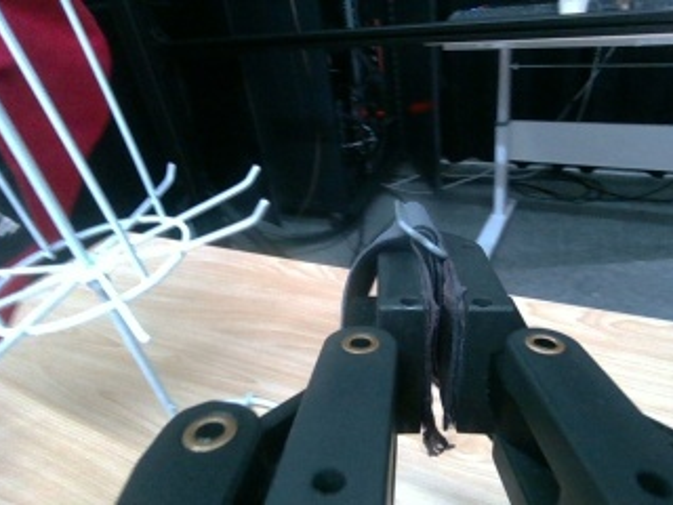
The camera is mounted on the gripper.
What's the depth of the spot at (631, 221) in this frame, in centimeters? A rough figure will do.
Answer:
Somewhere near 159 centimeters.
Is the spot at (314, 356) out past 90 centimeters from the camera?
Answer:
No.
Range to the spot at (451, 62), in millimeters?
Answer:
Close to 1947 millimeters.
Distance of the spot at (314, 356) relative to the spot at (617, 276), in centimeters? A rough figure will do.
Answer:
129 centimeters
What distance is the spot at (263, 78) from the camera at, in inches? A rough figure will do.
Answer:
It's 61 inches away.
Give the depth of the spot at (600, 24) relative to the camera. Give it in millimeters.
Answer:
852 millimeters, roughly.
